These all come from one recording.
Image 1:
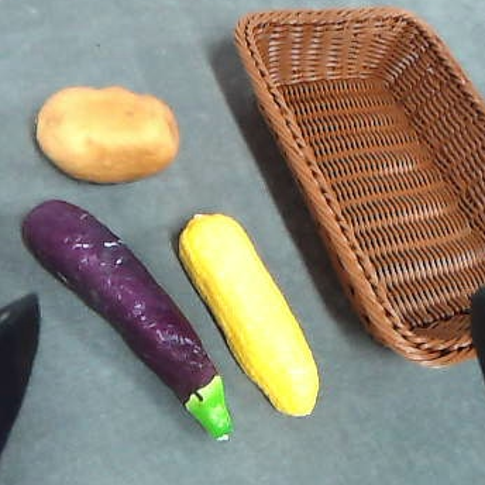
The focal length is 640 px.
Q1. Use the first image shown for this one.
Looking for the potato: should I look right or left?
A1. left

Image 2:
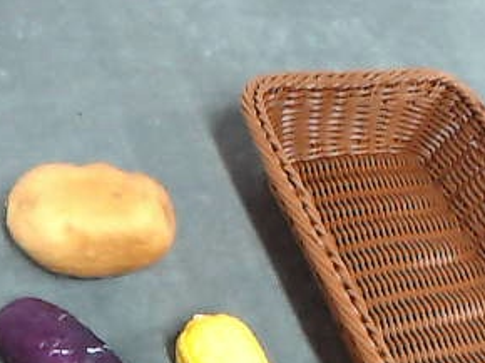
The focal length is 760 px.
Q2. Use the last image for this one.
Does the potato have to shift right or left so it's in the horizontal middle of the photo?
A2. right

